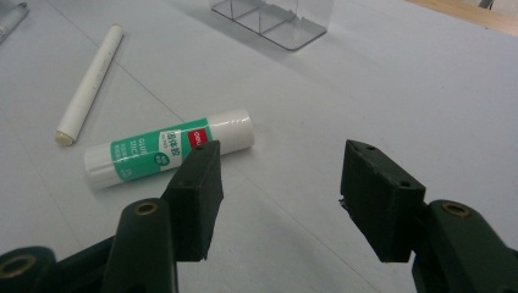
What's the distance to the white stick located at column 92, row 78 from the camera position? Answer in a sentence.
It's roughly 210 millimeters from the lens.
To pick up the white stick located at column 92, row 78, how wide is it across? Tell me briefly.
The white stick located at column 92, row 78: about 14 millimeters.
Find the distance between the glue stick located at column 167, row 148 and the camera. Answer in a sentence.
It's about 152 millimeters away.
